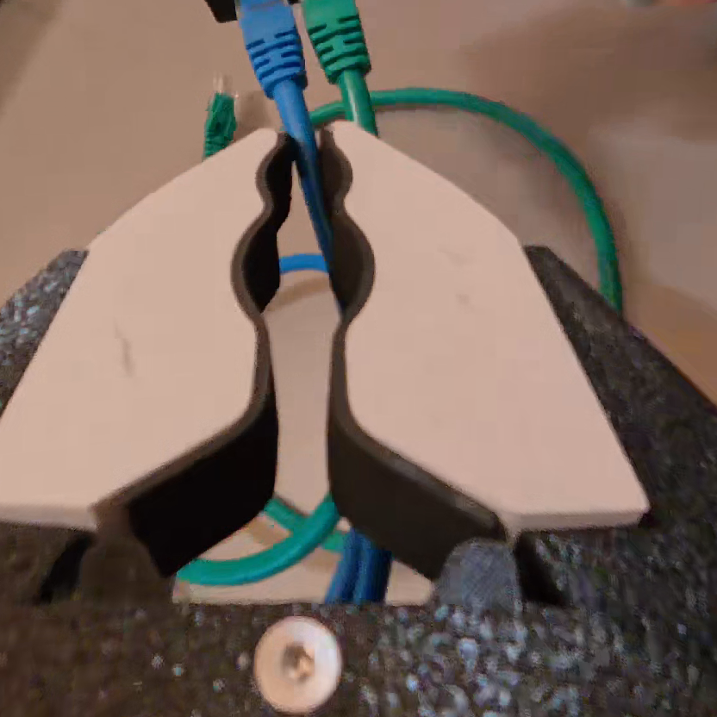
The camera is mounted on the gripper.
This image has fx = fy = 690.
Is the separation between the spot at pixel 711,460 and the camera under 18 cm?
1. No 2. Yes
2
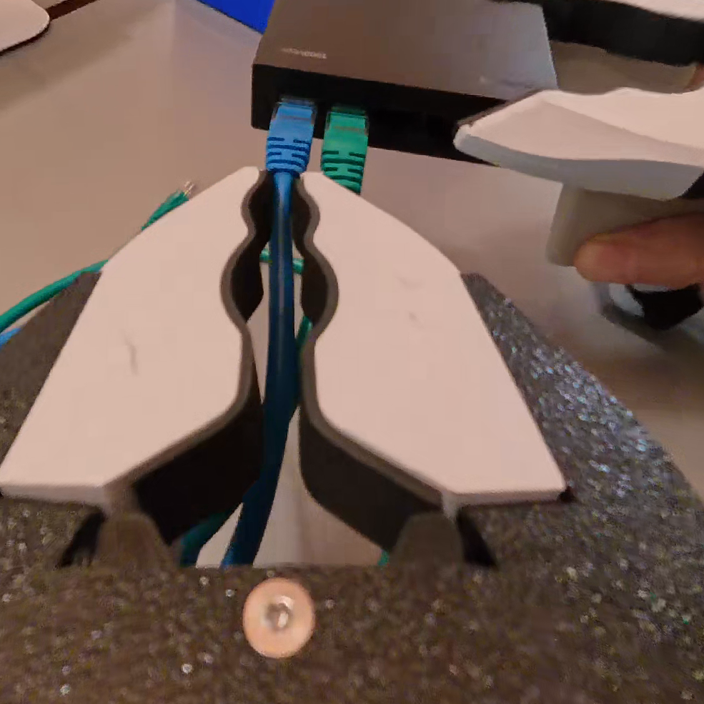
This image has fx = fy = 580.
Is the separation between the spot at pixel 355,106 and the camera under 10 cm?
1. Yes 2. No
2
